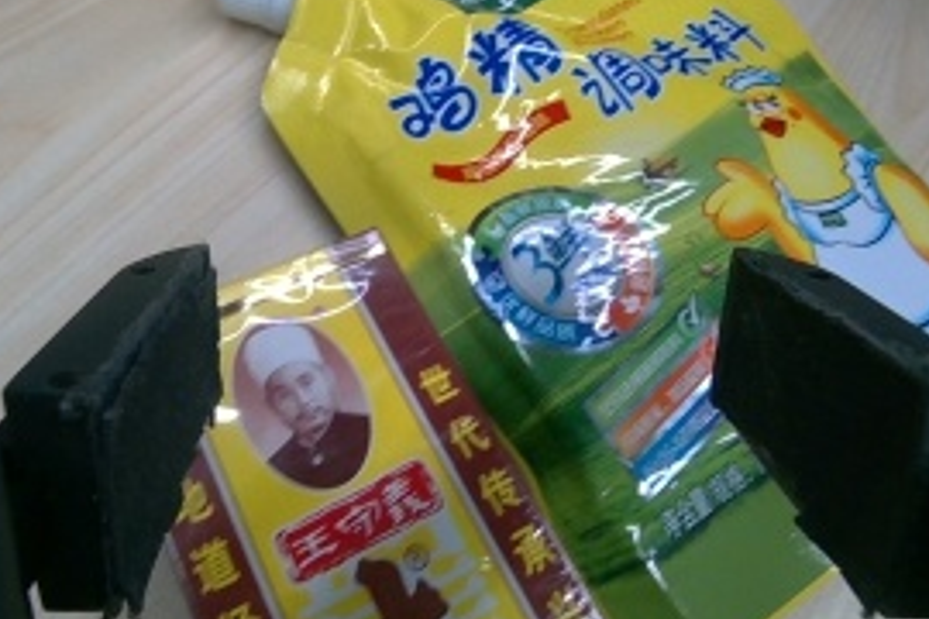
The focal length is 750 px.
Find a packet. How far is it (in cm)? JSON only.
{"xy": [362, 548], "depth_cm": 12.3}
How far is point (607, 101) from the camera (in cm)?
18.5
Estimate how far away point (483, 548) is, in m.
0.125
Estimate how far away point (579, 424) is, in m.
0.146
